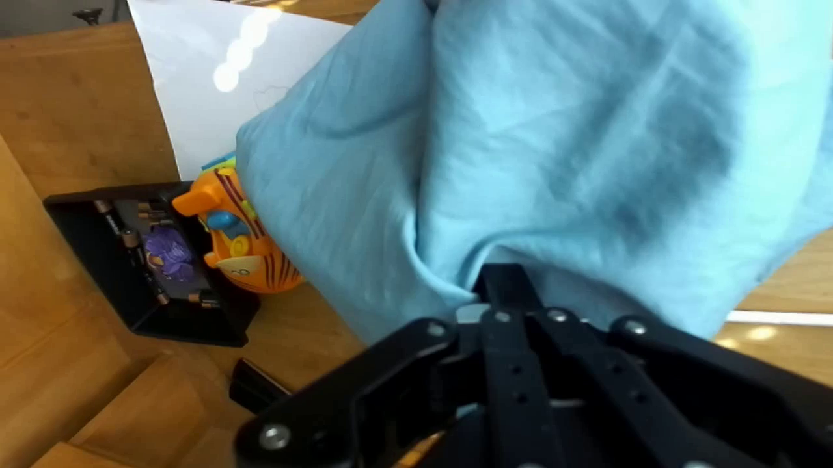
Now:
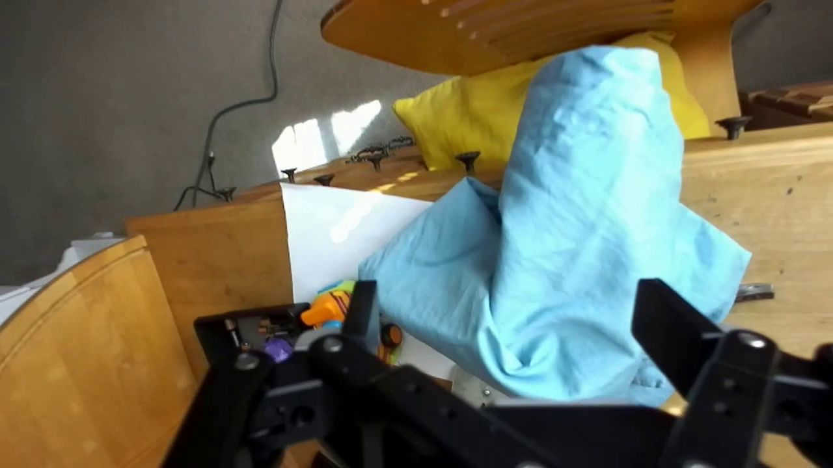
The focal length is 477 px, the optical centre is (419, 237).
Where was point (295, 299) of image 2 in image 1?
[182, 175]
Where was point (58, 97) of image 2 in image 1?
out of view
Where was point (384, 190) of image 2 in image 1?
[286, 5]
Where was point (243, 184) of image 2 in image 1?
hidden
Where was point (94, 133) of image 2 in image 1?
out of view
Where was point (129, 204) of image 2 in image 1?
hidden
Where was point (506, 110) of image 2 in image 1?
out of view
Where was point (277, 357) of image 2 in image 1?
[165, 252]
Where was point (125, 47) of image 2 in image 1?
out of view
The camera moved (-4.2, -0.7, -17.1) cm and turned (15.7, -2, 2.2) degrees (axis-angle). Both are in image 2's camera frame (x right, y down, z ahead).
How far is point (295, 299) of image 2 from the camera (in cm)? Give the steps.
Match in image 1: (182, 175)
Lens distortion: small
Without the rotation = (182, 175) rotated by (-15.7, 2, -2.2) degrees = (202, 315)
Parallax in x = 202 − 295 = -93 px
Pixels from centre = 202 − 419 = -217 px
Depth = (focal length × move right − pixels from centre × move ahead) ÷ parallax = (477 × (-4.2) − (-217) × (-17.1)) ÷ (-93) = (-2003.4 − 3710.7) ÷ (-93) = -5714.1 ÷ (-93) = 61.4 cm
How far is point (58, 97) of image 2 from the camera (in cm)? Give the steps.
Match in image 1: out of view, so can't triangulate
Estimated depth ≈ 176.0 cm
